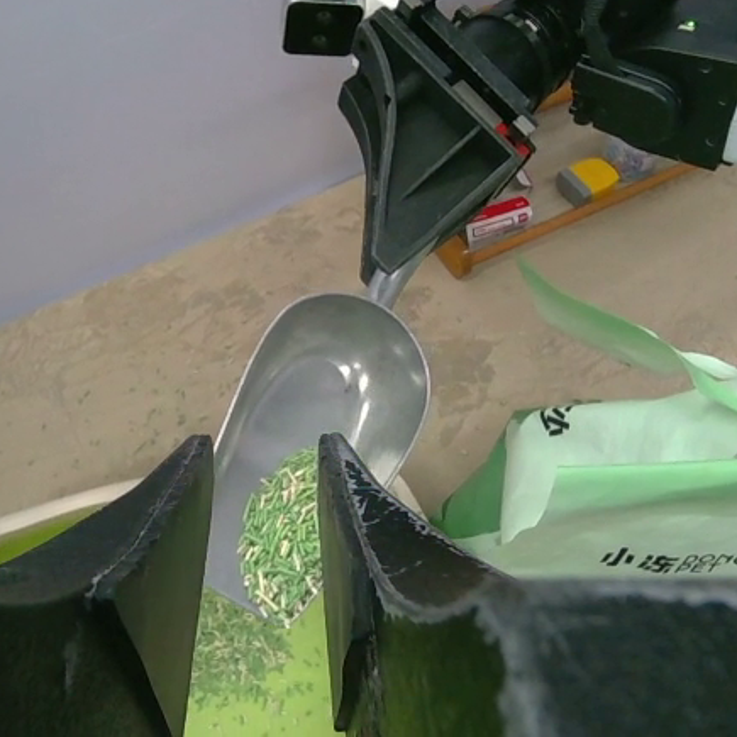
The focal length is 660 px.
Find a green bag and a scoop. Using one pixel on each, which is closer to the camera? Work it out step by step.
Green bag: at (705, 482), depth ≈ 24.1 cm
Scoop: at (336, 365), depth ≈ 30.7 cm
Depths: 24.1 < 30.7
Closer: green bag
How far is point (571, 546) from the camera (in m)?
0.29
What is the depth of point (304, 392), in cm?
30.1
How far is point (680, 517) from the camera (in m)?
0.27
